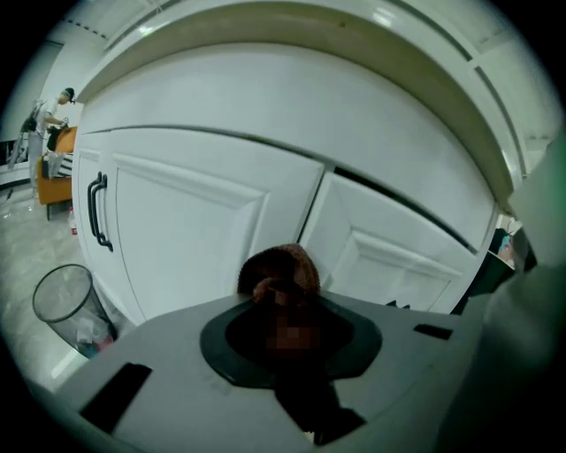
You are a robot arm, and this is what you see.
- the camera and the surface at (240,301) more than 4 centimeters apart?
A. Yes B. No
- A. Yes
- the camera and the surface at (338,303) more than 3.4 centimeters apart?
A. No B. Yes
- B. Yes
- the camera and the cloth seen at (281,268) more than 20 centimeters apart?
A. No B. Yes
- A. No
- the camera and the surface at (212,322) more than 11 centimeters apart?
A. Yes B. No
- B. No
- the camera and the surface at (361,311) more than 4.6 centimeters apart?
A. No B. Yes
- B. Yes
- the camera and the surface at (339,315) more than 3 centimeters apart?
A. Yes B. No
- A. Yes
